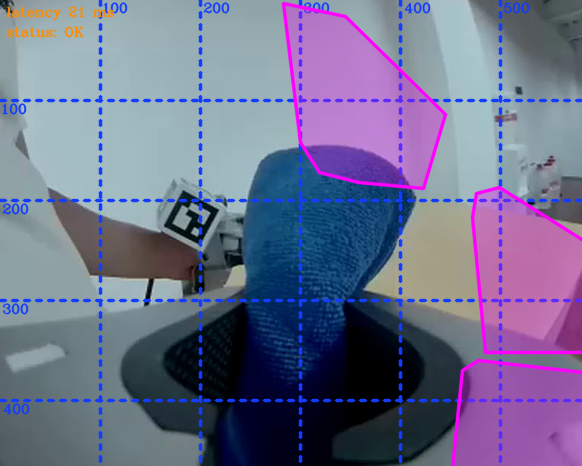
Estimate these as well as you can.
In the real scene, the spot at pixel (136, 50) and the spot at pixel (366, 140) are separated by 121.4 cm, point to point.
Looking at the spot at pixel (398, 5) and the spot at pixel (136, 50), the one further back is the spot at pixel (398, 5).
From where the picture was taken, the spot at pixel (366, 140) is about 116.2 cm away.
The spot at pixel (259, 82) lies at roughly 90.4 cm from the camera.
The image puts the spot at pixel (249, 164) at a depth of 100.6 cm.
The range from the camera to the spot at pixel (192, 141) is 89.8 cm.
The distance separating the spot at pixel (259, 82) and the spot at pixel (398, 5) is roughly 112.1 cm.
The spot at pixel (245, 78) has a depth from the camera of 87.9 cm.
